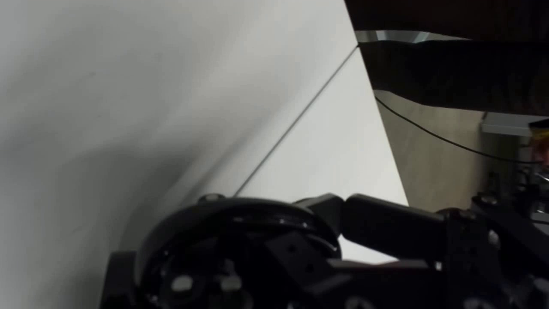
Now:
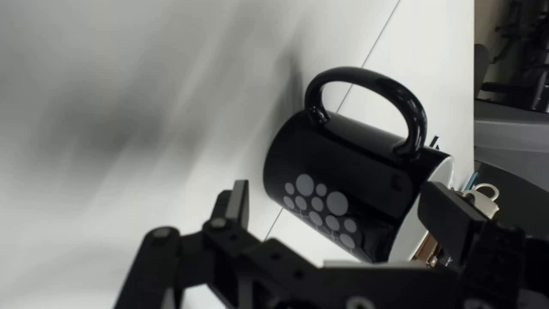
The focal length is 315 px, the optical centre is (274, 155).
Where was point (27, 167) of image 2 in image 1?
out of view
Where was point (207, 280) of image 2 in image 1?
on the gripper
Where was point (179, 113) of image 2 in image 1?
out of view
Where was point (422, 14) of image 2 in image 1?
[312, 173]
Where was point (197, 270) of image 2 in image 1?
on the gripper
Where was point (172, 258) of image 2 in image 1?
on the gripper
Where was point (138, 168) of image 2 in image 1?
out of view
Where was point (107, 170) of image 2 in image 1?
out of view
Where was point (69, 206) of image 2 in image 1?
out of view
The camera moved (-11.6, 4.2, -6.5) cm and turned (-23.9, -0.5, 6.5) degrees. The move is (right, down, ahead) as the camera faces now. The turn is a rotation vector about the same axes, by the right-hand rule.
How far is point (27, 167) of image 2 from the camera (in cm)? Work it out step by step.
In image 1: out of view, so can't triangulate
Depth by eye ~ 11.9 cm
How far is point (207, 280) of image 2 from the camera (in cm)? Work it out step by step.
In image 1: it moves with the camera, so can't triangulate
Depth by eye ~ 11.5 cm
